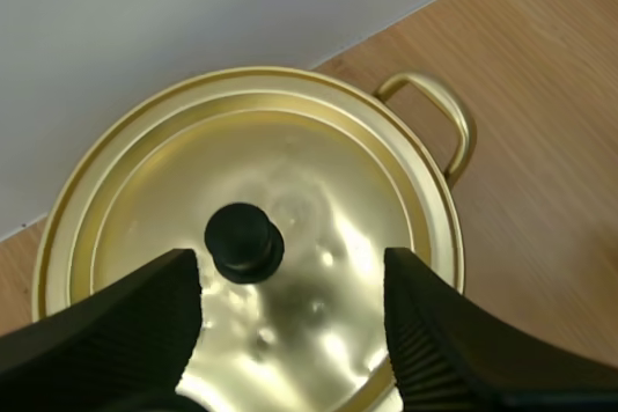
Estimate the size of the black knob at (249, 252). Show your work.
Physical span ≈ 3.3 cm
Opposite edges: (226, 205), (263, 281)
Apparent span = √((263 - 226)² + (281 - 205)²) = 85 px
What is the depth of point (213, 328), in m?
0.172
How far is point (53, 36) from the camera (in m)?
0.169
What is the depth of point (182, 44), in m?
0.214
